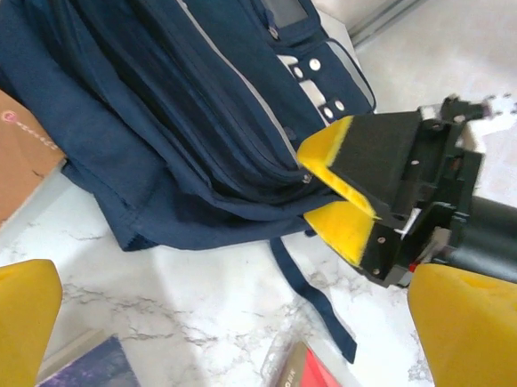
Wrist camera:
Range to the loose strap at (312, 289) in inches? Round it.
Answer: Looks like 14 in.
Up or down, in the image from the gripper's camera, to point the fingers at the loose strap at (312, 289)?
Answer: Nudge it down.
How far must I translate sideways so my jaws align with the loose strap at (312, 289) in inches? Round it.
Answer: About 3 in to the right, I think.
